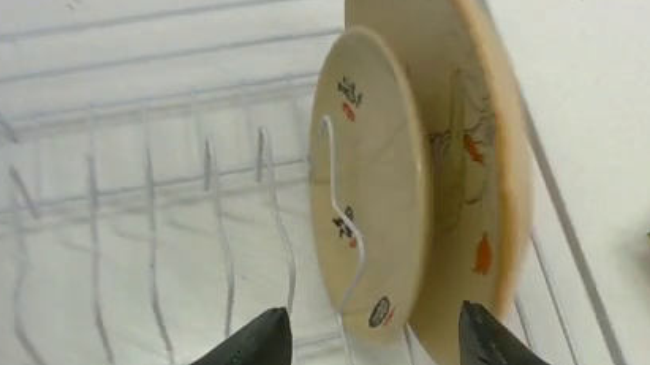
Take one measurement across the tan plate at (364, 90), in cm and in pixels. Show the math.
Real span: about 14.5 cm
Edges: (370, 32), (370, 338)
Apparent span = 338 - 32 = 306 px
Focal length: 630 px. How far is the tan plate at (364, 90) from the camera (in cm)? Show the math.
Distance from the camera = focal length * real span / apparent span = 630 * 14.5 / 306 = 29.9 cm
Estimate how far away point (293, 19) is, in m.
0.436
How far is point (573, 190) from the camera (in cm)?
40.3
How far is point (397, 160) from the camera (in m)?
0.265
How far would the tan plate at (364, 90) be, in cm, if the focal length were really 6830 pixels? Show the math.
Distance from the camera = focal length * real span / apparent span = 6830 * 14.5 / 306 = 323.6 cm
